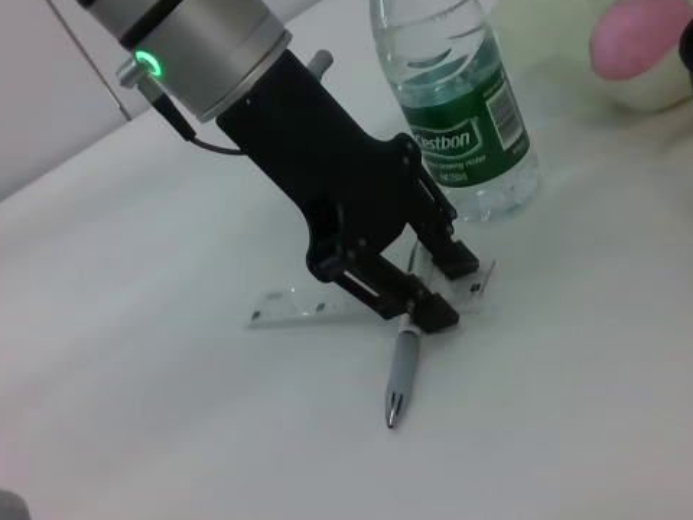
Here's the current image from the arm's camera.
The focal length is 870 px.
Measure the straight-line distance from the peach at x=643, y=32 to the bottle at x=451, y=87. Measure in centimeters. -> It's about 12.1 centimeters.
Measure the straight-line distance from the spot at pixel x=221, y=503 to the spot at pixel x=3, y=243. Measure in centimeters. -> It's about 44.9 centimeters.
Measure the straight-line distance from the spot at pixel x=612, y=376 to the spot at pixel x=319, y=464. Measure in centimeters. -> It's about 13.6 centimeters.
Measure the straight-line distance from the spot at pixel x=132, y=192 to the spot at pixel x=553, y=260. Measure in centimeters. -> It's about 41.5 centimeters.
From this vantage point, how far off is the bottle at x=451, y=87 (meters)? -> Close to 0.436 meters.
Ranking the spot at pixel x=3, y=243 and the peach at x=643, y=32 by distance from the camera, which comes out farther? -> Probably the spot at pixel x=3, y=243.
